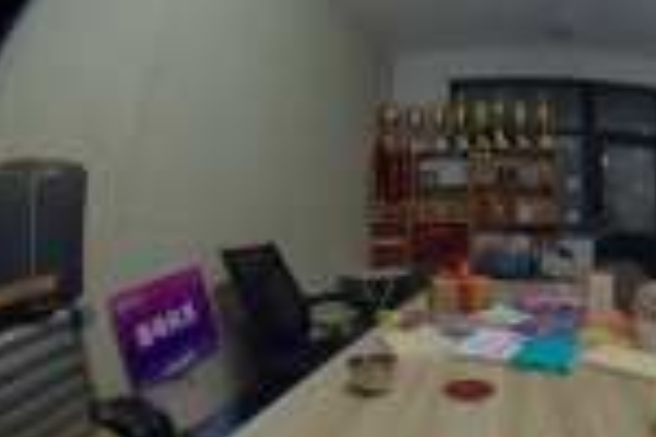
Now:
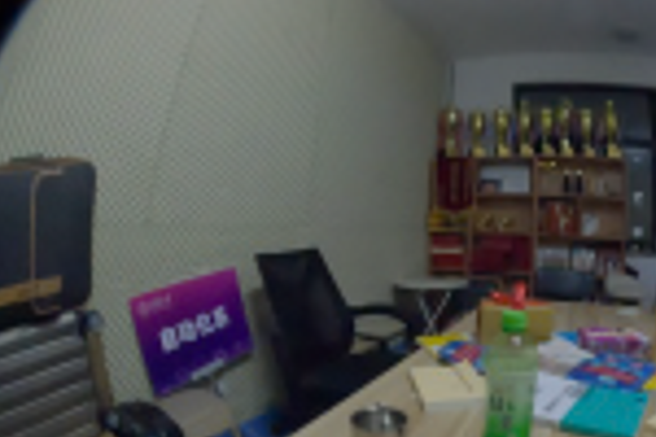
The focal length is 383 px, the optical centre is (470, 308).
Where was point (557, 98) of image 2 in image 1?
[492, 92]
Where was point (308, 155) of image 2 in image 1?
[261, 154]
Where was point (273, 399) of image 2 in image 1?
[240, 389]
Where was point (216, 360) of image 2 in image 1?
[187, 354]
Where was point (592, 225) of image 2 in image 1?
[526, 211]
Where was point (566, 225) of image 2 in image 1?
[501, 212]
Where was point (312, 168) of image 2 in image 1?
[265, 167]
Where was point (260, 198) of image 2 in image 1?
[219, 198]
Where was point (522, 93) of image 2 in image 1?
[457, 89]
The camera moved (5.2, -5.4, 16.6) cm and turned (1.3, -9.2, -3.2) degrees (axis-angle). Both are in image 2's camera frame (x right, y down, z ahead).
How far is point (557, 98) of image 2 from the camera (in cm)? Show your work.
Match in image 1: (492, 92)
Lens distortion: too large to triangulate
Depth by eye: about 331.1 cm
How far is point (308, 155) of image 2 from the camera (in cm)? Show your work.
Match in image 1: (261, 154)
Lens distortion: too large to triangulate
Depth by eye: about 190.8 cm
